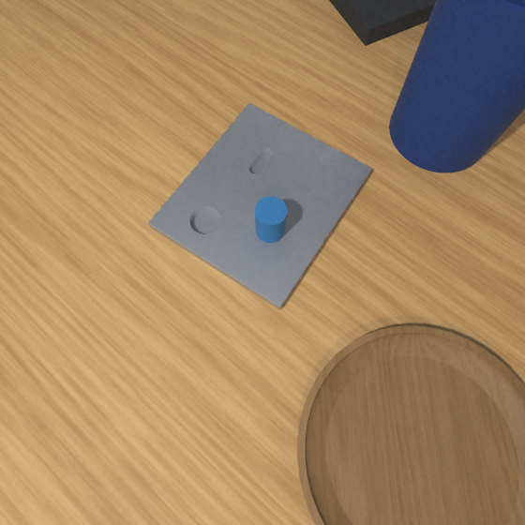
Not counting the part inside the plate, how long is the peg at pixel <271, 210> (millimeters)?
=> 28
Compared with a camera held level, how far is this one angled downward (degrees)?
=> 69
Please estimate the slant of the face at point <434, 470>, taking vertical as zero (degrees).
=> 90
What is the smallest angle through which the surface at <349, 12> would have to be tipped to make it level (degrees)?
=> 89
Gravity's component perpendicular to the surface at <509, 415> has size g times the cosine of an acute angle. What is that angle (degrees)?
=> 21
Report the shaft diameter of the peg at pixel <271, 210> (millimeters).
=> 21
